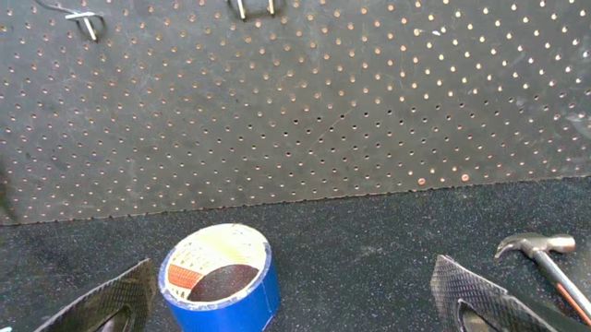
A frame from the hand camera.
Give me the range from the camera to the blue tape roll at (238,314). In mm, please. A rough figure will do.
Answer: 216 mm
In the camera's picture, would you move the gripper up or down to point at the blue tape roll at (238,314)?
Answer: down
How much farther forward along the gripper's axis is the hammer at (530,243) than the fingertips? In mm, please. A rough figure will do.
Answer: 132 mm
Compared with the jaws, is the blue tape roll at (238,314) on the left or the right?
Answer: left
Compared with the jaws, is the hammer at (530,243) on the left or the right?
Answer: right
